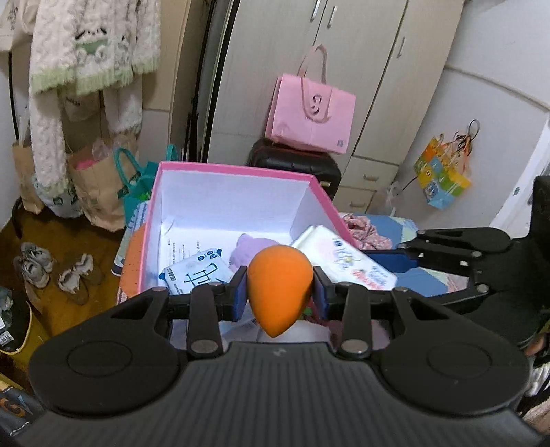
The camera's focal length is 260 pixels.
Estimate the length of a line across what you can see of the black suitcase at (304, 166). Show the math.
Physical size: about 38.0 cm
Opposite edges: (253, 145), (340, 181)
Size in the image = sqrt((340 - 253)^2 + (181 - 145)^2) = 94 px
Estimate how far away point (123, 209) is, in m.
0.820
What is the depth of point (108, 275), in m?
0.897
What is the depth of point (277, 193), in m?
0.352
